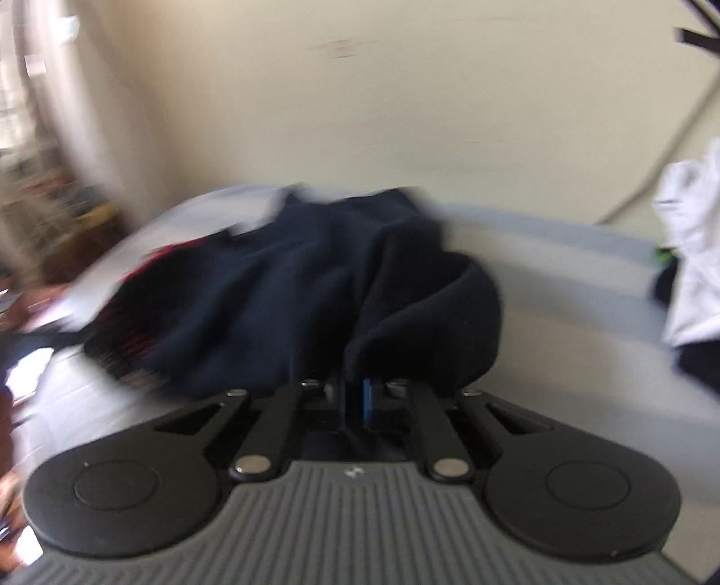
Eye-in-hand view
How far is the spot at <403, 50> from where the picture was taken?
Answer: Roughly 12.3 in
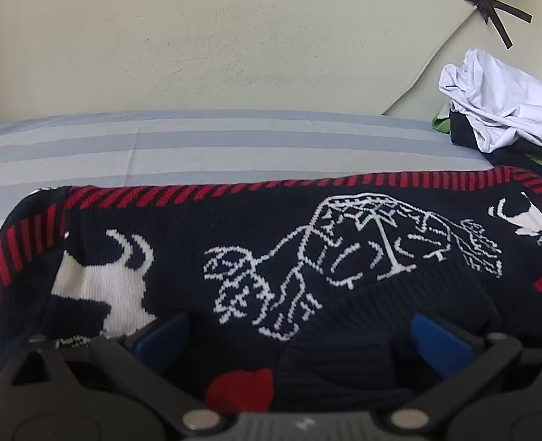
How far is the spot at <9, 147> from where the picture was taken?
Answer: Roughly 14.3 in
